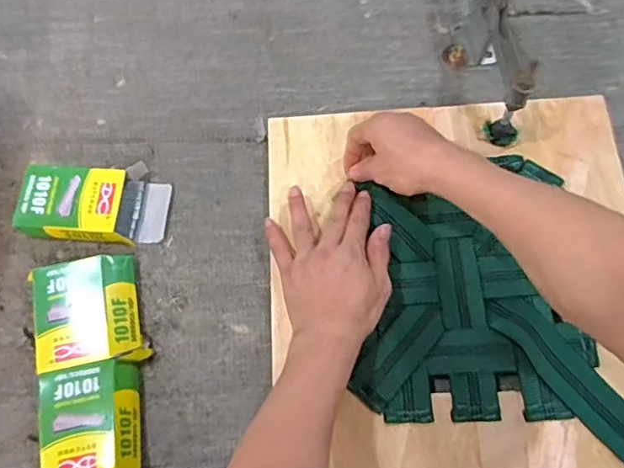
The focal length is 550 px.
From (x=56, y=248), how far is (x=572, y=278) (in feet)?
1.71

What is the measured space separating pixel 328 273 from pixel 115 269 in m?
0.23

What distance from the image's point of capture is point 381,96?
0.68 meters

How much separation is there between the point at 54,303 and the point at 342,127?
14.50 inches

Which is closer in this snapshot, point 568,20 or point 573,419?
point 573,419

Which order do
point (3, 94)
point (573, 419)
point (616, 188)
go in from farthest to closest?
point (3, 94)
point (616, 188)
point (573, 419)

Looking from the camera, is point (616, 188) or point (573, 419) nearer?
point (573, 419)

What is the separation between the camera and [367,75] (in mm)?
689

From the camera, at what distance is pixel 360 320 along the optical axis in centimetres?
52.3

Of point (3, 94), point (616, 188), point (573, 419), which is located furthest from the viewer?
point (3, 94)

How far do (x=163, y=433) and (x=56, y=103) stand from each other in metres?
0.41

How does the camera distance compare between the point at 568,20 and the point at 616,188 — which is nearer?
the point at 616,188

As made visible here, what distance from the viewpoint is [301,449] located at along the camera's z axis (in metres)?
0.41

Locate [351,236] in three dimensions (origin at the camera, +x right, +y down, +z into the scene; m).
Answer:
(0.040, 0.003, 0.552)

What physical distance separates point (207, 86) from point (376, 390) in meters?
0.42

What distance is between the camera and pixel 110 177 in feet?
2.01

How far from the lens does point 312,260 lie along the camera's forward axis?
1.800 ft

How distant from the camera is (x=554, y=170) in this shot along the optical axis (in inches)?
24.60

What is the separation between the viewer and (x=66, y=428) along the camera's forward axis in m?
0.52

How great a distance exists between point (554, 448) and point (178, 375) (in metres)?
0.38

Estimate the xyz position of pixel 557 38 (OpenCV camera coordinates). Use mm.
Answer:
(309, -247, 690)

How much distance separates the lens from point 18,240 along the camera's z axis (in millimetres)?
612

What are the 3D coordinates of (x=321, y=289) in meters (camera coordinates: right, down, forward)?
(0.009, 0.054, 0.535)
